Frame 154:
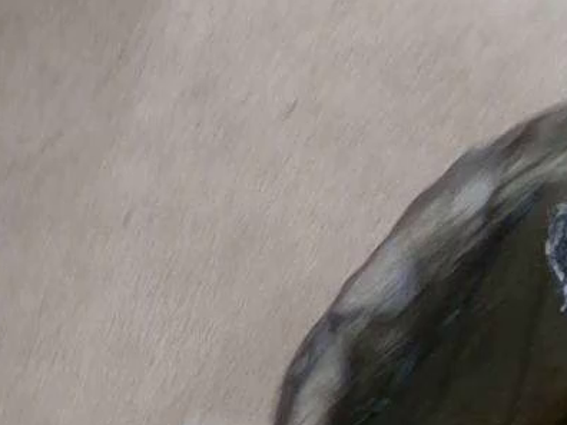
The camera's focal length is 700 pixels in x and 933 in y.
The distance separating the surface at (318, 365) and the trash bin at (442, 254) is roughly 63 millimeters.
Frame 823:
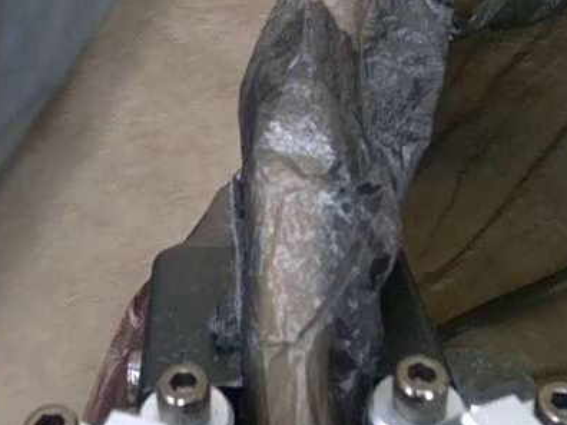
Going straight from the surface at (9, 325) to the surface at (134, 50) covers 352 millimeters.
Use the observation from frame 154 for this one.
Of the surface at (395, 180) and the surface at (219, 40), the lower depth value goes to the surface at (395, 180).
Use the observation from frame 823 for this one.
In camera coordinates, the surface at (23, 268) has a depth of 693 millimeters.
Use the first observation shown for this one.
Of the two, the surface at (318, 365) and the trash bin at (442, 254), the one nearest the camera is the surface at (318, 365).
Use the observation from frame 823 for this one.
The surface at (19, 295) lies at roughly 673 millimeters from the camera.
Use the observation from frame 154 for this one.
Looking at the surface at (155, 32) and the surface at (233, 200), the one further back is the surface at (155, 32).
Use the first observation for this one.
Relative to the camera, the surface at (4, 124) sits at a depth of 666 millimeters.
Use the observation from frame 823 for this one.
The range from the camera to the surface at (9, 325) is 653 millimeters.
